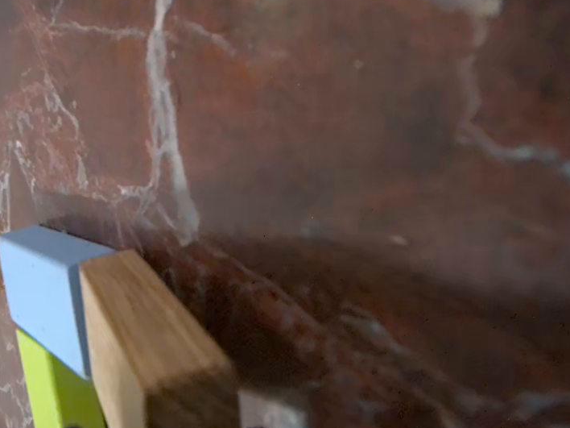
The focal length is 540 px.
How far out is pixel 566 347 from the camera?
0.069 m

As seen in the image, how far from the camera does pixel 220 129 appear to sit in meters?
0.099

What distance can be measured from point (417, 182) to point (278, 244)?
0.029 m

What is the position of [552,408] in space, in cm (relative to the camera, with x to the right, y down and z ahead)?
(2.8, 1.9, 7.2)

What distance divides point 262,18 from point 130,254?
0.215 feet

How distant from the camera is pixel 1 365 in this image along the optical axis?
0.266 m

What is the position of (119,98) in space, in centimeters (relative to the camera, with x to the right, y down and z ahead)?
(-3.9, -2.5, 12.1)

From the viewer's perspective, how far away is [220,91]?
9.6 cm

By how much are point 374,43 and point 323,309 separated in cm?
4.0

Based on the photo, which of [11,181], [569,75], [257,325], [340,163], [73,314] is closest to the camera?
[569,75]

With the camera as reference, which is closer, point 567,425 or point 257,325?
point 567,425

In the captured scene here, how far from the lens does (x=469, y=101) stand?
0.068 meters

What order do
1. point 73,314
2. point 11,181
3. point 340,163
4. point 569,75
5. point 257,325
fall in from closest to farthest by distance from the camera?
point 569,75
point 340,163
point 257,325
point 73,314
point 11,181

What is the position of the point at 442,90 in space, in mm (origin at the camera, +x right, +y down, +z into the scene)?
(18, -14, 69)

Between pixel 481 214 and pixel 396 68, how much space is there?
1.9 centimetres

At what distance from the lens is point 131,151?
12.3cm

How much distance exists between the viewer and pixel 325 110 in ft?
0.267

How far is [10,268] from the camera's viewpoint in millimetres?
166

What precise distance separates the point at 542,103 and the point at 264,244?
0.049 meters

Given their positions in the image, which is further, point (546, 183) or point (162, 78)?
point (162, 78)

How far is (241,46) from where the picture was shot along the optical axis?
9.0 centimetres

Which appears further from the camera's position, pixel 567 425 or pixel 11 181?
pixel 11 181
